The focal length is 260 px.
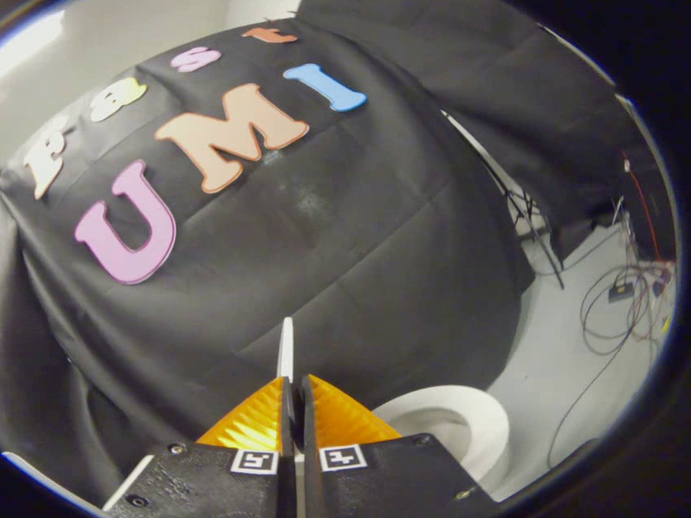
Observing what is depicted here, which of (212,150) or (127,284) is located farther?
(212,150)

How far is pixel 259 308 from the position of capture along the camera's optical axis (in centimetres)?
54.1

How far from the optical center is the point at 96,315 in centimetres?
44.5

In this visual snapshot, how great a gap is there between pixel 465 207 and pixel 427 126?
1.063 feet

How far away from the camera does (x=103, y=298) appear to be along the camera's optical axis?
1.515ft

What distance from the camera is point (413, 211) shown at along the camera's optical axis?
639 mm

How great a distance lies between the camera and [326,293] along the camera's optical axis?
570 millimetres

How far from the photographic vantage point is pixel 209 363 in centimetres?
50.0

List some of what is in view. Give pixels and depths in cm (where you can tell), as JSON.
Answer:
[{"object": "pale floor", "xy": [553, 369]}, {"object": "toilet lid", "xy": [286, 346]}, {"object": "white toilet seat ring", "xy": [464, 421]}, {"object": "white strip", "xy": [128, 481]}, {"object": "black cloth wall", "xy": [293, 247], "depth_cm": 57.2}]

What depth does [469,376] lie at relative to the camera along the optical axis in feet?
1.983

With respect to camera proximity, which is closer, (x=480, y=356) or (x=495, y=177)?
(x=480, y=356)

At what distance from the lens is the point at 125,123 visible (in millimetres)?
531

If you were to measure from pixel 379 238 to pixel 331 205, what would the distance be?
0.143 m

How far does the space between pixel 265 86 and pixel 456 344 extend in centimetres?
103.6

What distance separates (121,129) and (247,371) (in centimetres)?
97.3

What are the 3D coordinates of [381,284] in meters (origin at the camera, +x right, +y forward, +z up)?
(0.083, 0.594, -0.066)

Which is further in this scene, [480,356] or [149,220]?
[480,356]

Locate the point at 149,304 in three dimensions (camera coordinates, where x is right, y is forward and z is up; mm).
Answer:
(-464, 491, -129)
